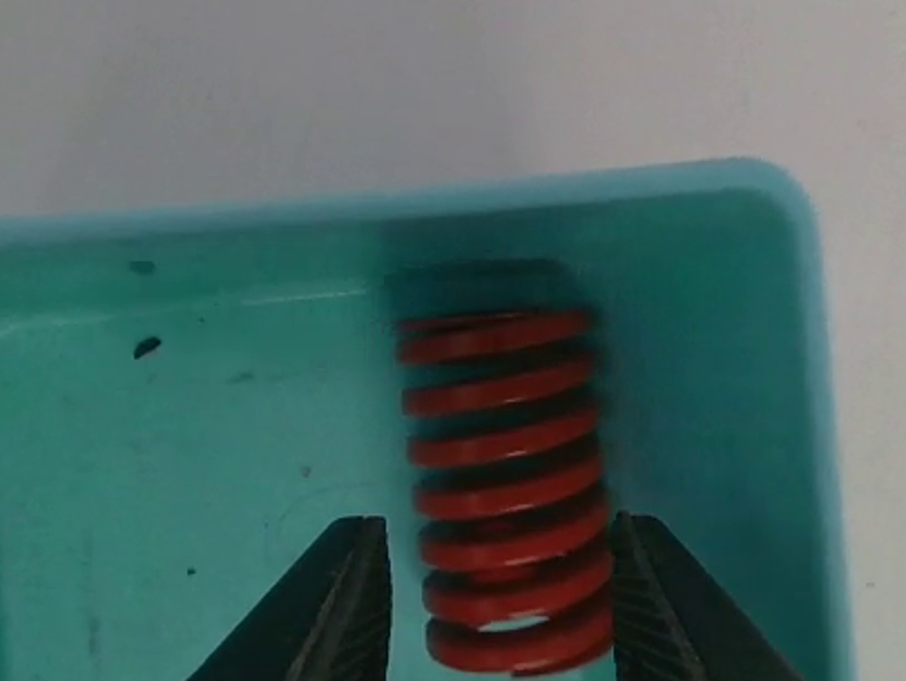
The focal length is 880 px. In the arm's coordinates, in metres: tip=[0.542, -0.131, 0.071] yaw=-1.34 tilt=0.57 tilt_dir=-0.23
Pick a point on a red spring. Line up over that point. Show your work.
Red spring: pixel (514, 496)
Where the gripper would land: (432, 511)
Gap right in the picture ≈ 0.011 m
Gap up in the picture ≈ 0.003 m
Picture right, in the arm's axes = (cos(yaw), sin(yaw)) = (cos(-1.34), sin(-1.34)) = (0.229, -0.973)
Picture up, in the arm's axes = (-sin(yaw), cos(yaw)) = (0.973, 0.229)
Move = gap right * picture right + gap up * picture up = 0.011 * (0.229, -0.973) + 0.003 * (0.973, 0.229) = (0.005, -0.010) m
Target = tip + move = (0.542, -0.131) + (0.005, -0.010) = (0.547, -0.141) m
Distance to move = sqrt(0.005^2 + (-0.010)^2) = 0.011 m
Already lined up (within 0.02 m)? 0.011 < 0.02, so yes
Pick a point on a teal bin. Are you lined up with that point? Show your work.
Teal bin: pixel (68, 436)
Where the gripper would land: (432, 511)
Gap right in the picture ≈ -0.052 m
Gap up in the picture ≈ 0.011 m
Picture right, in the arm's axes = (cos(yaw), sin(yaw)) = (cos(-1.34), sin(-1.34)) = (0.229, -0.973)
Picture up, in the arm's axes = (-sin(yaw), cos(yaw)) = (0.973, 0.229)
Move = gap right * picture right + gap up * picture up = -0.052 * (0.229, -0.973) + 0.011 * (0.973, 0.229) = (-0.001, 0.053) m
Target = tip + move = (0.542, -0.131) + (-0.001, 0.053) = (0.541, -0.078) m
Distance to move = sqrt((-0.001)^2 + 0.053^2) = 0.053 m
Lined up (within 0.02 m)? 0.053 >= 0.02, so no
